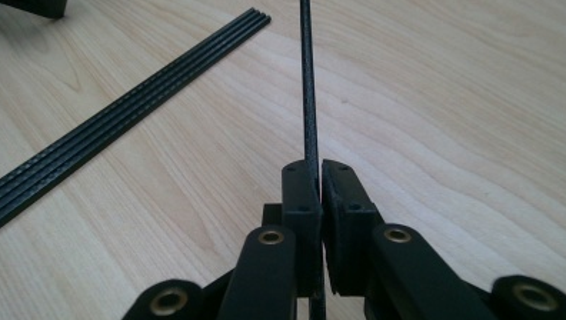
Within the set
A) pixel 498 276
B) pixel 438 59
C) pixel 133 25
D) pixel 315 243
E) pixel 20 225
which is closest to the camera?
pixel 315 243

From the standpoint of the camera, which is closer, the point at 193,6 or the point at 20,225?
the point at 20,225

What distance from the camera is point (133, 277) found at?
0.151m

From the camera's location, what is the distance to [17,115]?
0.198 metres

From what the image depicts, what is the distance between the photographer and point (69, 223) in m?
0.165

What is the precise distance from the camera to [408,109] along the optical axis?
182 millimetres

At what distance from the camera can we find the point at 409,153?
16.9 centimetres

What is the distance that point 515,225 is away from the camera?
14.9cm

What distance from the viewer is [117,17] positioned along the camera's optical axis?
232mm

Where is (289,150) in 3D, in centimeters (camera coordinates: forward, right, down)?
(17.5, 0.4, -0.5)

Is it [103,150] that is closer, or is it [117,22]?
[103,150]

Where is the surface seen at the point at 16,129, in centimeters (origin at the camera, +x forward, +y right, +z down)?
(19.3, -16.4, -1.9)

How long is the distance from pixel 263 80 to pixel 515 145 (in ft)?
0.489

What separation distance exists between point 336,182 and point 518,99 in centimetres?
15.7

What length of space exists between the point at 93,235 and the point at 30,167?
0.059 metres

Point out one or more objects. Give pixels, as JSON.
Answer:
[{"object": "thin black rod", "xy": [306, 76]}]

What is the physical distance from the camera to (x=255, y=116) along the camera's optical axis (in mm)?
186

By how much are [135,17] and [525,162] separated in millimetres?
271
